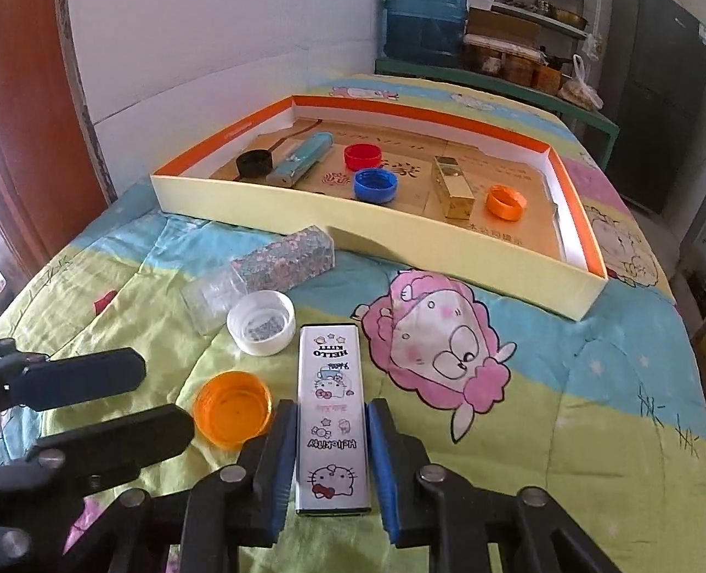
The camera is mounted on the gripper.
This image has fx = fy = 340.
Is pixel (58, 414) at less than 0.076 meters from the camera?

No.

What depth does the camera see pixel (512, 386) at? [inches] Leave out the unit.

5.3

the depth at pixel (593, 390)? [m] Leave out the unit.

0.132

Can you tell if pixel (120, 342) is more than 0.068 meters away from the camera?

Yes.

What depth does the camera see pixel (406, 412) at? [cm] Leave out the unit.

12.5

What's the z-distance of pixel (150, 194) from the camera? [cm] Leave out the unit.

24.9

